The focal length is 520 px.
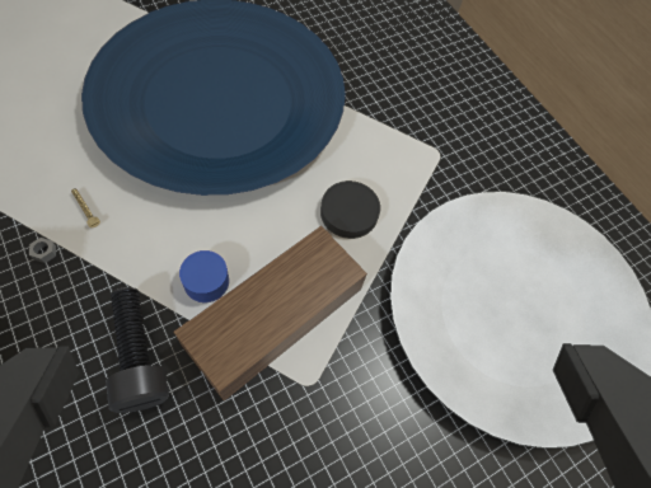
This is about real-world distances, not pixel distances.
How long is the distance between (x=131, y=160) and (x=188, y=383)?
18.9 cm

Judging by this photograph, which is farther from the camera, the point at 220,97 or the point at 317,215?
the point at 220,97

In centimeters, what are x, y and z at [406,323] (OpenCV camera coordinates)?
(6.0, 5.9, 38.2)

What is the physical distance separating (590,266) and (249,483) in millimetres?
313

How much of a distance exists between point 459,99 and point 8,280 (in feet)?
1.41

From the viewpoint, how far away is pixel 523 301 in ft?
1.36

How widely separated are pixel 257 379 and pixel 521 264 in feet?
0.77

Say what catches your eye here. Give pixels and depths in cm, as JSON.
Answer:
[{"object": "plate", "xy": [513, 310], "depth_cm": 41.0}, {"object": "bolt", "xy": [136, 375], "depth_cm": 33.1}, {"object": "cap", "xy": [204, 276], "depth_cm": 38.4}, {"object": "nut", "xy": [41, 244], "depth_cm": 40.2}, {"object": "block", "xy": [271, 311], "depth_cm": 36.3}]

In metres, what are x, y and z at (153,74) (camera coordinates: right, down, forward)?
(-0.163, -0.161, 0.490)

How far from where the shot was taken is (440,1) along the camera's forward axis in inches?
22.85

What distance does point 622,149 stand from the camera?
5.483 feet

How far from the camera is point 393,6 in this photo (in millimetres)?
570

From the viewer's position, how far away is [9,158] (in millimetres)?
440

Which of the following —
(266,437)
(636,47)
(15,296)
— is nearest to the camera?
(266,437)

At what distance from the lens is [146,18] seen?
0.50 metres

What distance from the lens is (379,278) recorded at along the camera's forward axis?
1.369ft

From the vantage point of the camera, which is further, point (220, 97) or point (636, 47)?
point (636, 47)

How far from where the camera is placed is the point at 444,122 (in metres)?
0.50
